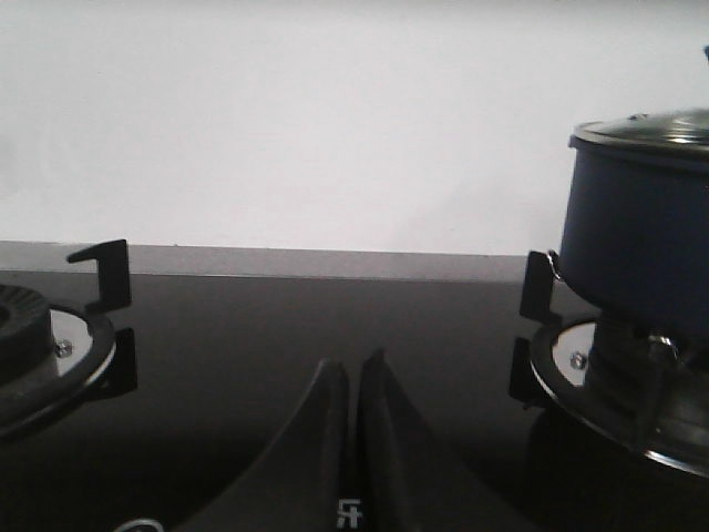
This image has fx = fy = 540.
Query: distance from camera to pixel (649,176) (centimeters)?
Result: 24.1 centimeters.
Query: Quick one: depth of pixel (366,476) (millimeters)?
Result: 80 millimeters.
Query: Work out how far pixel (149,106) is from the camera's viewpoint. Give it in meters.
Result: 0.507 meters.
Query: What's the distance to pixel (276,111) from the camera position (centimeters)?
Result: 51.6 centimeters.
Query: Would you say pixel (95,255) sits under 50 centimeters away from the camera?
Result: Yep.
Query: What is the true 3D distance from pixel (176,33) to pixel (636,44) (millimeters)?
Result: 429 millimeters.
